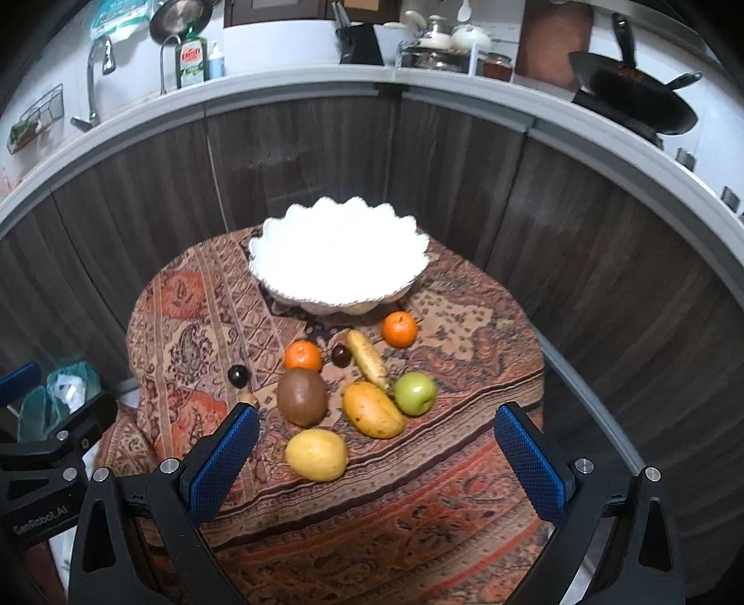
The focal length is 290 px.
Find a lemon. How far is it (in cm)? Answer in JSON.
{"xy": [316, 453], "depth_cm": 24.3}
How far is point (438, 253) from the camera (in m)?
0.530
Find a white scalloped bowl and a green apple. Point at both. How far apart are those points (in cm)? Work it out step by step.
White scalloped bowl: pixel (338, 261), depth ≈ 49.2 cm
Green apple: pixel (415, 393), depth ≈ 30.2 cm
Offset across the image ≈ 21.1 cm
Depth offset = 49.2 - 30.2 = 19.0 cm
Straight-line distance = sqrt(offset across the image^2 + depth offset^2) = sqrt(21.1^2 + 19.0^2) = 28.4 cm
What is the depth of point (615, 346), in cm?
33.5
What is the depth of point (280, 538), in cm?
21.4
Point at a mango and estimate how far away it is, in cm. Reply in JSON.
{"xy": [372, 410], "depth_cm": 29.2}
